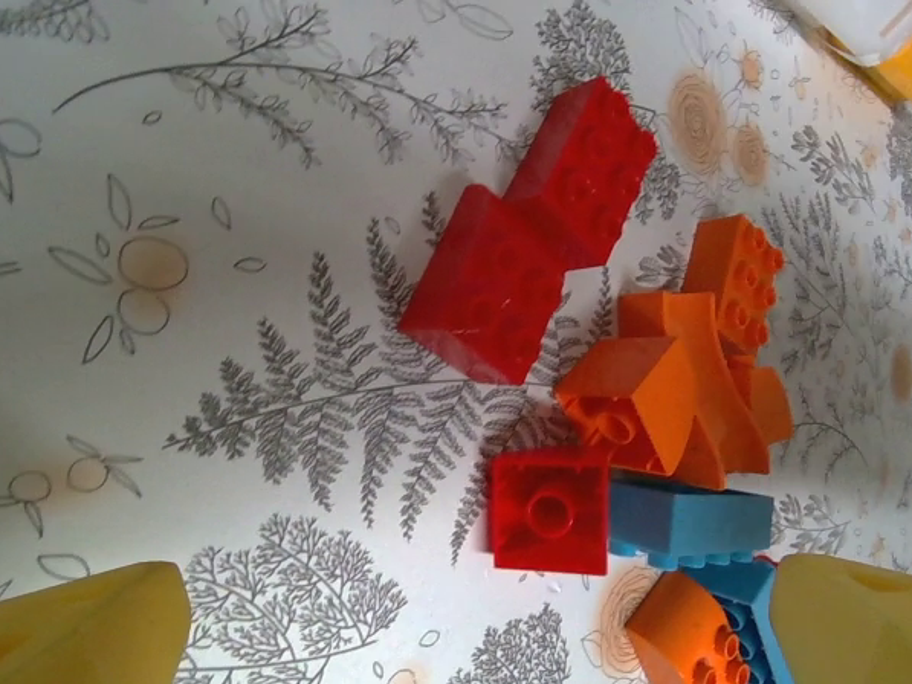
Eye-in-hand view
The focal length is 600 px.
Question: Distance from the end of the fingers to the blue brick at column 741, row 587, please.
Answer: roughly 16.3cm

